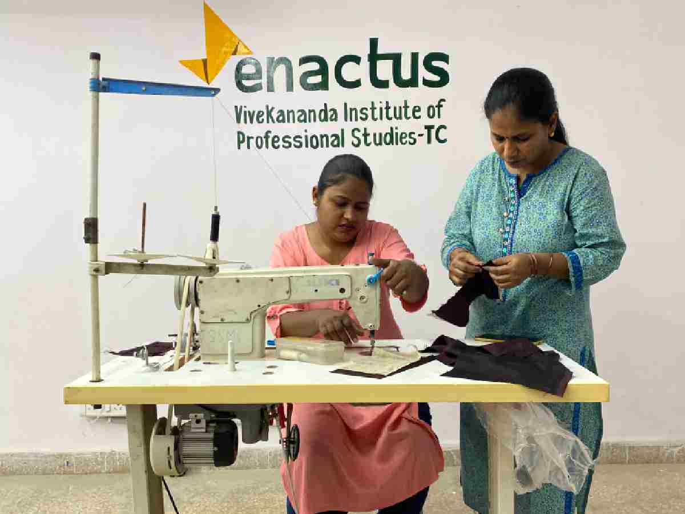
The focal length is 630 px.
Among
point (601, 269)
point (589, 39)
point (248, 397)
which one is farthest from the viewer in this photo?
point (589, 39)

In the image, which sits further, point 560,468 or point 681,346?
point 681,346

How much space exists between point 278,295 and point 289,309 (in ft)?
0.71

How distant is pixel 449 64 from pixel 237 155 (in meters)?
1.14

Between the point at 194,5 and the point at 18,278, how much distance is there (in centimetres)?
164

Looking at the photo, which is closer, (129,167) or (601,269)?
(601,269)

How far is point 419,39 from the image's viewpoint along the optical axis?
3.07 metres

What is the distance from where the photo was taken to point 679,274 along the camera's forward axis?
3.20 meters

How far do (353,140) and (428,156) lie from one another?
0.39 meters

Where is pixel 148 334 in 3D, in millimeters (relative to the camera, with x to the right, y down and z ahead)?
(-1002, 400, 3238)

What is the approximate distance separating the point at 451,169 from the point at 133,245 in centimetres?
166

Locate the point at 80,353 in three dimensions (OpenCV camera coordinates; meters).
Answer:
(-1.35, 0.50, 3.24)

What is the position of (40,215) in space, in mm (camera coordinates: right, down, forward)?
(-1532, -213, 3176)

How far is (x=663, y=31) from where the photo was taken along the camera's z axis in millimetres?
3074

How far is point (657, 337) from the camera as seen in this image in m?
3.23

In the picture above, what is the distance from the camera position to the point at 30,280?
3.21 meters

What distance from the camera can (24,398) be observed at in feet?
10.7

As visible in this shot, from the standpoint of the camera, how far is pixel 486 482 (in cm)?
212

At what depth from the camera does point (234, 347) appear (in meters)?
1.80

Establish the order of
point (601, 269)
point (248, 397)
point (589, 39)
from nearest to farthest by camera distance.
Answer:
point (248, 397) < point (601, 269) < point (589, 39)

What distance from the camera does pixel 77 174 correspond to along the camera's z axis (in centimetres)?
316

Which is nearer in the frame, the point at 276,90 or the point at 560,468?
the point at 560,468

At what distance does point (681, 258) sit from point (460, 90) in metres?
1.41
